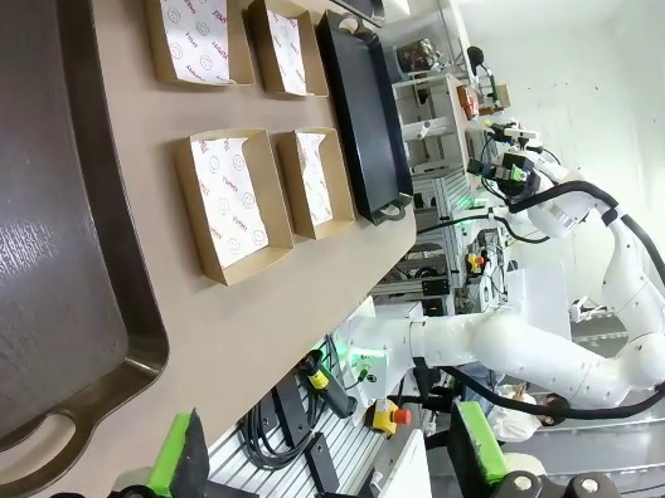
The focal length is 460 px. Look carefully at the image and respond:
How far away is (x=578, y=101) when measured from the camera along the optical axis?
367.1 cm

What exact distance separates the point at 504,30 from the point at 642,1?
1.404 metres

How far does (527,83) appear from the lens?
3.832m

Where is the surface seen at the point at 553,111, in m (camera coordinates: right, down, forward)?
(2.081, -1.315, 3.826)

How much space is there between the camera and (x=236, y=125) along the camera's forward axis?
1.627 feet

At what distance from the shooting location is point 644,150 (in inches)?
133.69

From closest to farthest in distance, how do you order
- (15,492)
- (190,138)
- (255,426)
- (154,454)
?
(15,492) < (154,454) < (190,138) < (255,426)

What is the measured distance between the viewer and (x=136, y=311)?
332 millimetres

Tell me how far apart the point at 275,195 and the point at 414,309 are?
200.0 centimetres

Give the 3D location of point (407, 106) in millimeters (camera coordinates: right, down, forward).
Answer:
(620, -1182, 3613)

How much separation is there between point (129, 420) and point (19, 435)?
0.101 metres

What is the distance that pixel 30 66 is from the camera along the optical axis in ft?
0.874

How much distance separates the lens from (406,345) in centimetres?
98.3

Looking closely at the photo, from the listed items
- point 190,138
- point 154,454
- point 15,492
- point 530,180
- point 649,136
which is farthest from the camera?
point 649,136

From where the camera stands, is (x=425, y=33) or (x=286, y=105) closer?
(x=286, y=105)

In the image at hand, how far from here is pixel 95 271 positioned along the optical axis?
1.027ft

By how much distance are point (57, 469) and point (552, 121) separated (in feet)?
14.773

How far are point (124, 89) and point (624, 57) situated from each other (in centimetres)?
435.5

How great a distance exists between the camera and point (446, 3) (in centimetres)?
325.1

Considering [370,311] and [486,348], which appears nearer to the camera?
[486,348]

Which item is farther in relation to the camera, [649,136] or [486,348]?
[649,136]

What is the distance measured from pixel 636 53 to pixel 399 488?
388.2 cm

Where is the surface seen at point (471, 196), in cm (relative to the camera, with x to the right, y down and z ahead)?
(85.0, -32.4, 269.2)
